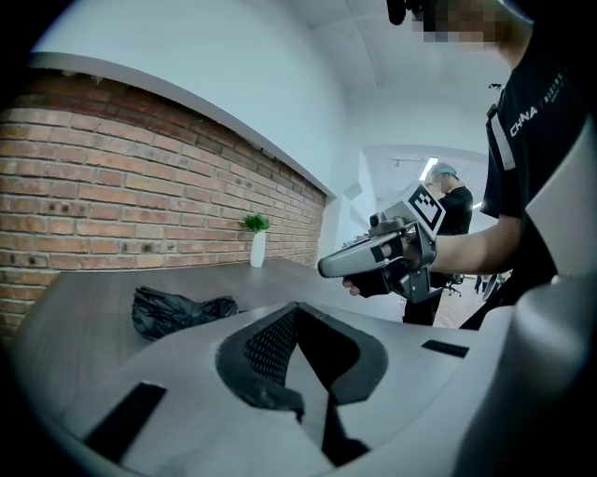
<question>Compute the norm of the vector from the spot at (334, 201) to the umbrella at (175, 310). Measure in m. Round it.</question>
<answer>1.65 m.</answer>
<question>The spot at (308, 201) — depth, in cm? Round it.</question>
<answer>133 cm.</answer>
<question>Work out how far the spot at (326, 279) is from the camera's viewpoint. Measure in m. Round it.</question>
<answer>0.77 m.</answer>
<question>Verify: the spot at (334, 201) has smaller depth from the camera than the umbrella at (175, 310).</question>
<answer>No.</answer>
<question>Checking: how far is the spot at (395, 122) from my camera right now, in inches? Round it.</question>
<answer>50 in.</answer>
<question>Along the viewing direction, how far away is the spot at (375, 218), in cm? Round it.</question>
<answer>21 cm.</answer>
